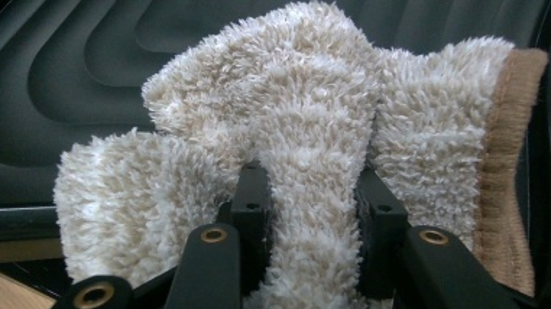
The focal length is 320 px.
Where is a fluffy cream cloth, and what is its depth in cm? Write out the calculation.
Location: (285, 94)
Edges: (63, 160), (512, 187)
Size in the image = √((512 − 63)² + (187 − 160)²) = 450 px
Actual size ≈ 14.3 cm
Depth = focal length × actual size / size in the image = 320 × 14.3 / 450 = 10.2 cm
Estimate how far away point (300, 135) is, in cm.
9.6
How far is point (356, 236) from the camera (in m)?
0.085
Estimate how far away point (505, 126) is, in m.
0.096
